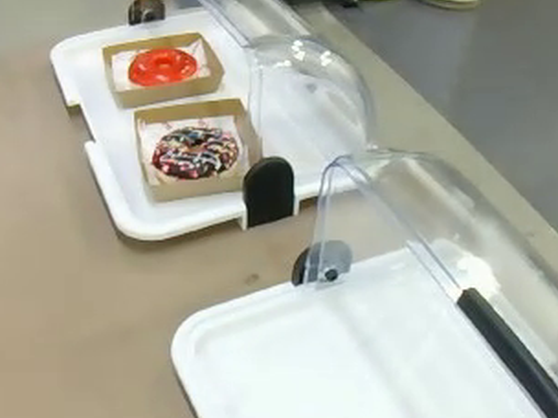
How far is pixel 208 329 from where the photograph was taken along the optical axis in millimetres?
557

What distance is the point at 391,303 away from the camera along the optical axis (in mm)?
609

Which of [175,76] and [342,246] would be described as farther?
[175,76]

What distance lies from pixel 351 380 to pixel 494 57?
2653 millimetres

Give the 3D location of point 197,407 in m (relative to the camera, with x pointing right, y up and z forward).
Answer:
(-0.065, -0.154, 0.500)

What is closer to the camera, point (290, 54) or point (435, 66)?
point (290, 54)

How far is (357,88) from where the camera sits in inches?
26.90

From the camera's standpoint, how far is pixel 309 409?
518 millimetres

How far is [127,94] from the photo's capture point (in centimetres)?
81.9

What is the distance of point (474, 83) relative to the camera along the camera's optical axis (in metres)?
2.691

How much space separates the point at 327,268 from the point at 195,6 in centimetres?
58.8

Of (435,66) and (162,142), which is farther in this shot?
(435,66)

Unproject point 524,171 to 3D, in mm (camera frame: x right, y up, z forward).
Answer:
(866, 151, 2261)

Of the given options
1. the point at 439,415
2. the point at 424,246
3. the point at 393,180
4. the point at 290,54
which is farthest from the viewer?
the point at 290,54

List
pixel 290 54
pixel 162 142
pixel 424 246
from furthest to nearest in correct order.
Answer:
pixel 162 142
pixel 290 54
pixel 424 246

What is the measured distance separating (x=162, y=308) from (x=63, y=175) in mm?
237

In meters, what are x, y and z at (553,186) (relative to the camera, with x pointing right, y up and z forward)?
(0.962, 0.102, 2.215)

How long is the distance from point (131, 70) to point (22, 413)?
479 millimetres

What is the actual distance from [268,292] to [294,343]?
0.052 meters

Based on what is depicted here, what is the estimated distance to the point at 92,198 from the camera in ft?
2.337

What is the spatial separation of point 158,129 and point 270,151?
13.8cm

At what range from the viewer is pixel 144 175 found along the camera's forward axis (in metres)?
0.716

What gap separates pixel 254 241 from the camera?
67.4cm
